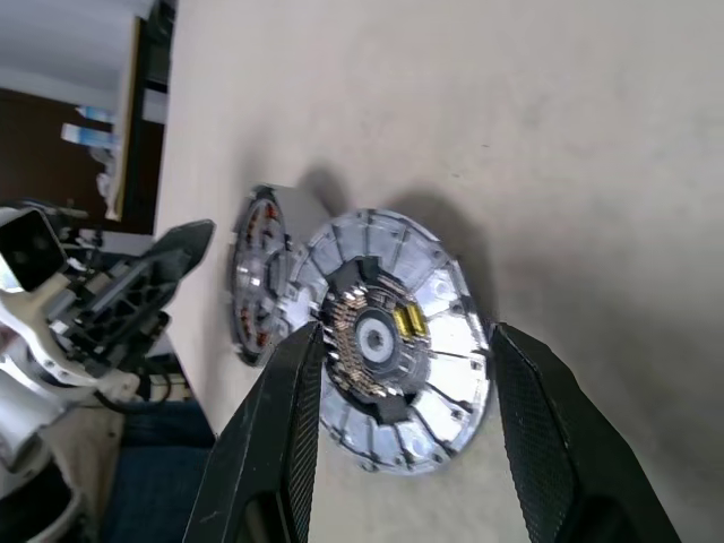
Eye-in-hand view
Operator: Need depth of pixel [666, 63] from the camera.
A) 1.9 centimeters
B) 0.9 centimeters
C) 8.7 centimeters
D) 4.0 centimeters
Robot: C
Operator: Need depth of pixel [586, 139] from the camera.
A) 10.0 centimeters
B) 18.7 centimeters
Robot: A
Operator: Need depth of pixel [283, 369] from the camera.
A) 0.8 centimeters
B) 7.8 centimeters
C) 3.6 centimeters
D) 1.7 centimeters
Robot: B
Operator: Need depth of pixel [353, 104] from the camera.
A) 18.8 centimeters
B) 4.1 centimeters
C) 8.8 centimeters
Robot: A
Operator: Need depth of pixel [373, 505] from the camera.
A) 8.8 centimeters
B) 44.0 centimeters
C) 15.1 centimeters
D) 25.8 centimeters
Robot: C
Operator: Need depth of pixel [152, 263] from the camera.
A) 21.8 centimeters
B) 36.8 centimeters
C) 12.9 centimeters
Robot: A
